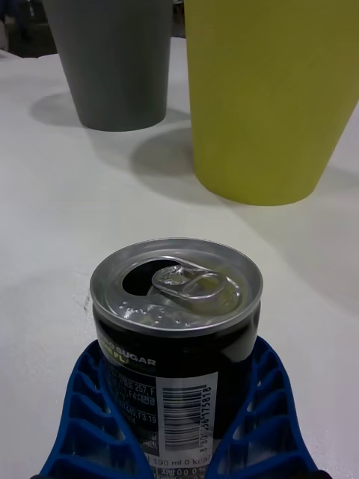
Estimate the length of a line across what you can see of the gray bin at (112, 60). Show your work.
True span ≈ 16.0 cm
Edge pixels: (62, 65), (168, 65)
Span in the image = 168 - 62 = 106 px
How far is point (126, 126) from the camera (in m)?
0.468
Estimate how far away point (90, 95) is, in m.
0.438
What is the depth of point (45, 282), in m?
0.240
